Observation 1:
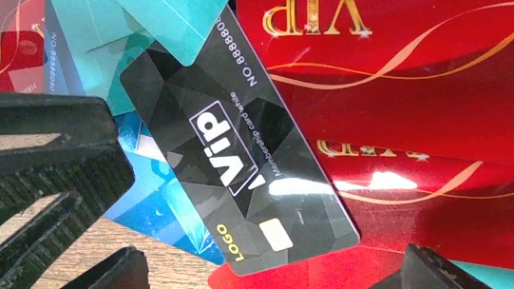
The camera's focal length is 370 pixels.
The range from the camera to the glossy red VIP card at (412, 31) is 86 millimetres.
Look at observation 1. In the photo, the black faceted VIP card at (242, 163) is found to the left of the gripper.
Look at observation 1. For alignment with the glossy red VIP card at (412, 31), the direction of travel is right.
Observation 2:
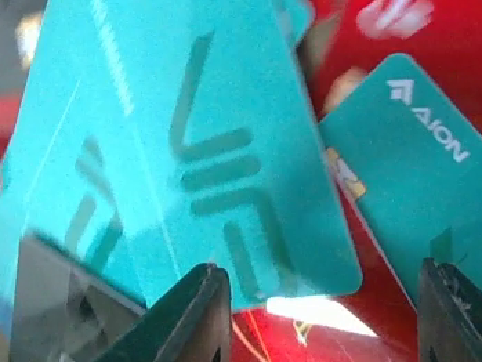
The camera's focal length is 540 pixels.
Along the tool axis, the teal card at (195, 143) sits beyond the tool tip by 27 millimetres.
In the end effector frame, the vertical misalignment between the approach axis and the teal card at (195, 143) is 16 millimetres up.
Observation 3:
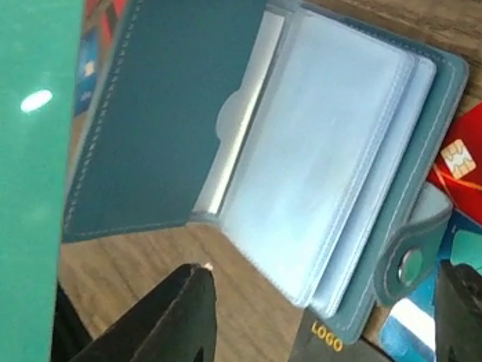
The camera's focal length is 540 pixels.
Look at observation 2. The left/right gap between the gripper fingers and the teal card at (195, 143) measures 27 millimetres left.
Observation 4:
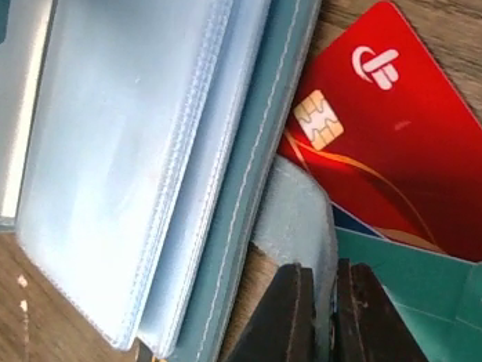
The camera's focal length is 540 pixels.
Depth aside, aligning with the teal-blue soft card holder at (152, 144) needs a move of 38 millimetres left and 12 millimetres up.
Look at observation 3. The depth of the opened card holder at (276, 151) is 206 millimetres.
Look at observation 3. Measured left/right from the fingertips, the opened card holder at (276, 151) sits 18 millimetres left.
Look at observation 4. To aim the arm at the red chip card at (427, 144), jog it 19 millimetres right and 21 millimetres up.
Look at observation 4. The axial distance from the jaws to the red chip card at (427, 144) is 18 millimetres.
